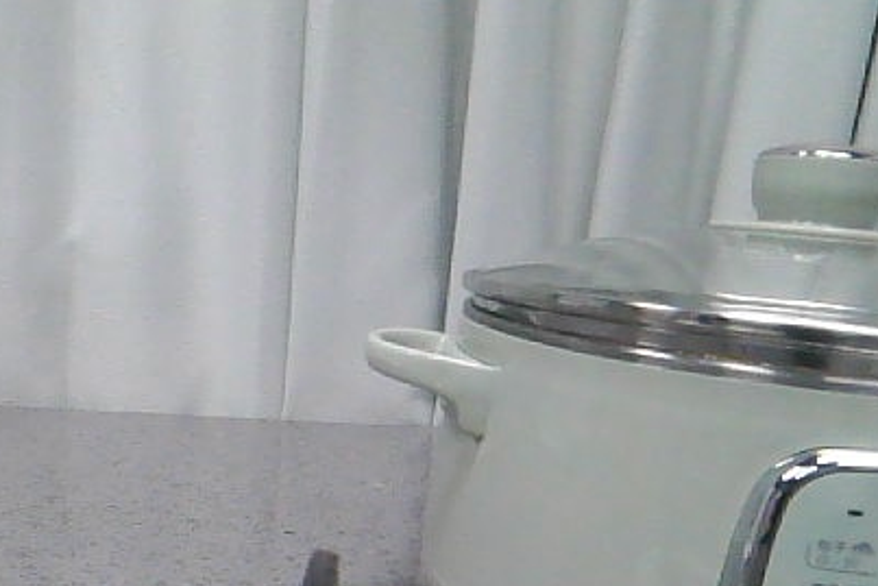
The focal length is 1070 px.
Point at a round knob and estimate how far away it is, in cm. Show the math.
Location: (822, 186)
Edges: (819, 224), (826, 146)
Size in the image = √((826 − 819)² + (224 − 146)²) = 78 px
True size ≈ 2.6 cm
Depth = focal length × true size / size in the image = 1070 × 2.6 / 78 = 35.7 cm
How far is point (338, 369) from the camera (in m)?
0.788
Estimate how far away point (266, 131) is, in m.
0.734
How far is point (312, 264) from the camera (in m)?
0.763
